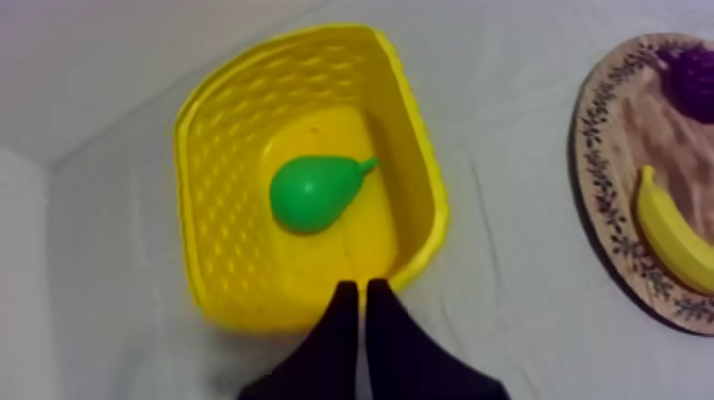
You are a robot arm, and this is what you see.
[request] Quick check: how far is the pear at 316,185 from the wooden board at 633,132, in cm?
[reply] 31.2 centimeters
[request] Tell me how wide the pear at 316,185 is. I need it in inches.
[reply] 3.1 inches
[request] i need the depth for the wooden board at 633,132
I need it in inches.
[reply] 13.2 inches
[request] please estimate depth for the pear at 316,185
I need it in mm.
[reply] 342 millimeters
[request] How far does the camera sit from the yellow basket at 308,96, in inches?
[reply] 15.7 inches
